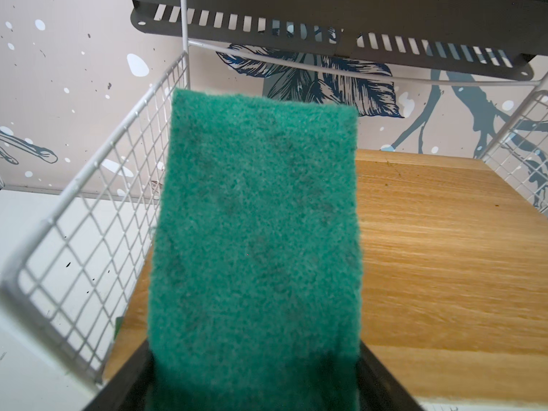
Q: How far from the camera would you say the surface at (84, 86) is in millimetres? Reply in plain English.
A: 368 millimetres or so.
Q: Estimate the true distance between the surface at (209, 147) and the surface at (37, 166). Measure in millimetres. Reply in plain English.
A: Roughly 601 millimetres.
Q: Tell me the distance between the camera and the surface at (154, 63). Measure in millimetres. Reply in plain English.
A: It's 359 millimetres away.
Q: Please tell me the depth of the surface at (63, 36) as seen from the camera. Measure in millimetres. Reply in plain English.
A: Looks like 323 millimetres.
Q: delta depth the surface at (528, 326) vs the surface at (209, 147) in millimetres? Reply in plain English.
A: 71 millimetres behind.
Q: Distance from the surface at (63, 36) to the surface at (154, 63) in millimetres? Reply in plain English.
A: I'd say 131 millimetres.
